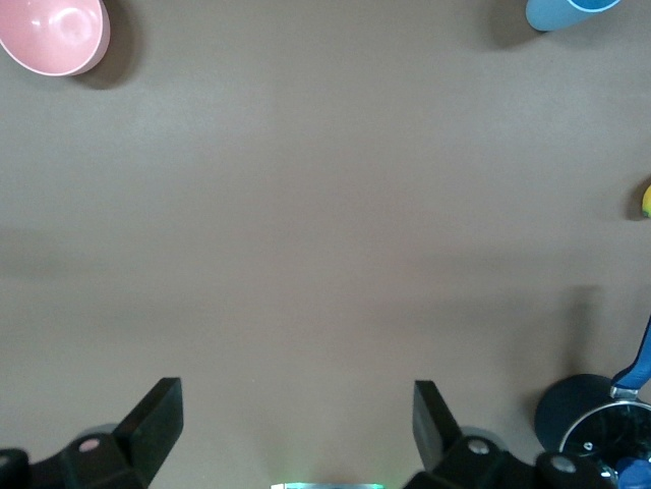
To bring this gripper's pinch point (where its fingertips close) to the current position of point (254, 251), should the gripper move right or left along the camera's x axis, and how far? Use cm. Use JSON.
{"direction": "left", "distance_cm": 9.8}

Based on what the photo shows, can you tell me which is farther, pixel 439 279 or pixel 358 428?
pixel 358 428

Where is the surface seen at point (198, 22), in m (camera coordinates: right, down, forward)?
(-0.172, -0.297, 0.519)

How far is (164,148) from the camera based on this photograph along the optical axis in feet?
1.82

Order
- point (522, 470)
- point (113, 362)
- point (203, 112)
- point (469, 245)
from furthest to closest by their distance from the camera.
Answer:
1. point (113, 362)
2. point (469, 245)
3. point (203, 112)
4. point (522, 470)

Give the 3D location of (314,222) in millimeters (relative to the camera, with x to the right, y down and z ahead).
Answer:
(-19, -34, 575)

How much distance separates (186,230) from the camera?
0.58 meters

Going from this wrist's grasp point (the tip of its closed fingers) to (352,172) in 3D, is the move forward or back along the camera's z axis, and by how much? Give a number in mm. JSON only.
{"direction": "forward", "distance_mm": 395}

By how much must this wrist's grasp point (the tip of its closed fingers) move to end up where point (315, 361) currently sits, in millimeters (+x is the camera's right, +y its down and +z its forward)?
(-9, 122, 459)

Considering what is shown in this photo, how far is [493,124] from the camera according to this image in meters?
0.54

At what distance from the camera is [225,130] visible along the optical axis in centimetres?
54.9

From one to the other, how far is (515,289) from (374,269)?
8.50 inches

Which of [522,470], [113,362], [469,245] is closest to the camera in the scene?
[522,470]

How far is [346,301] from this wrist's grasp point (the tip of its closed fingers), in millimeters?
439

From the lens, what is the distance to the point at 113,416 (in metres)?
0.65

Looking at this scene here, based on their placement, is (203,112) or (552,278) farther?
(552,278)

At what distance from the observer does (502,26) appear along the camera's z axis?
515 mm

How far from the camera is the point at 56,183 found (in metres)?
0.57

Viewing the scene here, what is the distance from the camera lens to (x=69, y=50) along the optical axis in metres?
0.52

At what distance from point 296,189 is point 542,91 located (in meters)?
0.36

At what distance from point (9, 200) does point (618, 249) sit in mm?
903

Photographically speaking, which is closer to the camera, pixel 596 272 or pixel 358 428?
pixel 596 272

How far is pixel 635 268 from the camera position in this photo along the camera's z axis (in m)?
0.58

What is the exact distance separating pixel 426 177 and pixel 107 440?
51.6cm

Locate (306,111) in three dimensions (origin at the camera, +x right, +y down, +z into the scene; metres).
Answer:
(-0.029, -0.185, 0.542)

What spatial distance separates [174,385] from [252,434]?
22.74 inches

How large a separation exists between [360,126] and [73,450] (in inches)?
19.95
